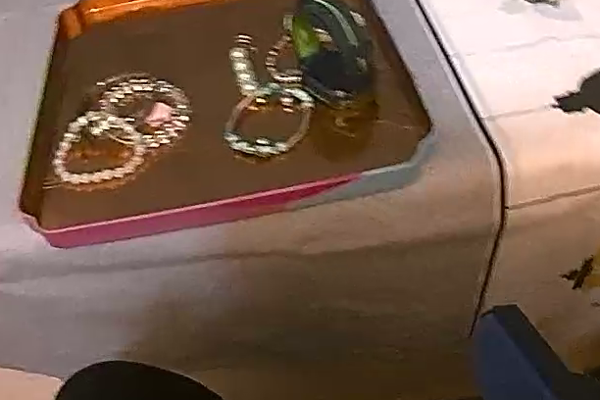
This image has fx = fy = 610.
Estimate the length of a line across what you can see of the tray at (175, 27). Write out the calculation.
Actual size ≈ 26.1 cm
Opposite edges: (34, 131), (403, 62)
Apparent size = √((403 − 34)² + (131 − 62)²) = 375 px
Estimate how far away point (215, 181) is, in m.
0.36
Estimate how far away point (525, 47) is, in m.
0.40
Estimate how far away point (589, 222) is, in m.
0.34
